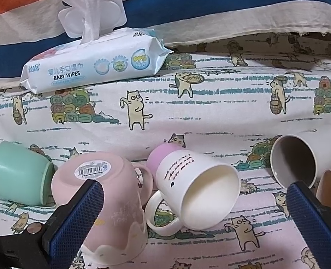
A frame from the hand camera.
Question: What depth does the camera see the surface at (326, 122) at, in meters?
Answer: 0.282 m

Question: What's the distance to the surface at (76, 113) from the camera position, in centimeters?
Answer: 29.1 cm

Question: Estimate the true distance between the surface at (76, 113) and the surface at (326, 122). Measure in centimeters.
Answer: 38.7 cm

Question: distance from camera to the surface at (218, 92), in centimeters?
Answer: 27.4 cm

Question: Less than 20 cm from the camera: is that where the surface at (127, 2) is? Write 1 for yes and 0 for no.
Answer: 0

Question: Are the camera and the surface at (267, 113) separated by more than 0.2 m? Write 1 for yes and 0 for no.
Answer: 1

